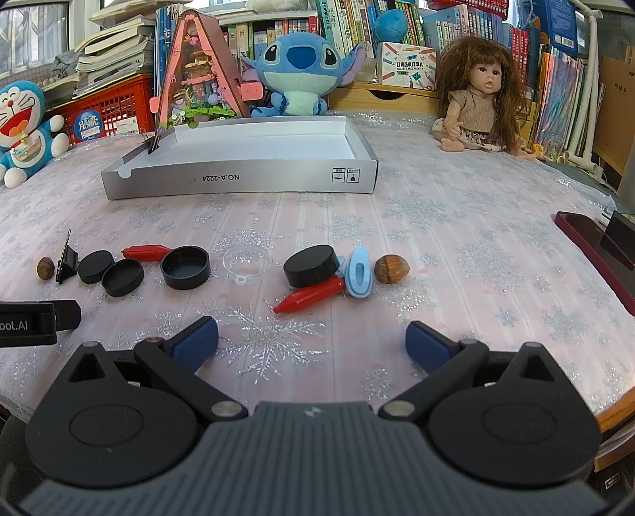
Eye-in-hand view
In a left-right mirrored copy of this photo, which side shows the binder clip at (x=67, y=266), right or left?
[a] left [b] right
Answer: [b]
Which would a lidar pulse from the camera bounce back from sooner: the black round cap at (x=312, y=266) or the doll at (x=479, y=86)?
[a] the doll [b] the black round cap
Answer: [b]
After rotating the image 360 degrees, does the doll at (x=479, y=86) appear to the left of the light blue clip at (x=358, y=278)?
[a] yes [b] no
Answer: [b]
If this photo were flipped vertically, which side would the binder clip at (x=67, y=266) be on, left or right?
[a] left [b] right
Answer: [a]
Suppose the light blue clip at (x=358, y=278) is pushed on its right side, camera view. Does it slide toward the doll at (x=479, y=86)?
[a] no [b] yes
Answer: [a]
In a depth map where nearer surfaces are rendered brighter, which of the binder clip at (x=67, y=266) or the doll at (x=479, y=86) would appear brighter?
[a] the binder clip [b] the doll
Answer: [a]
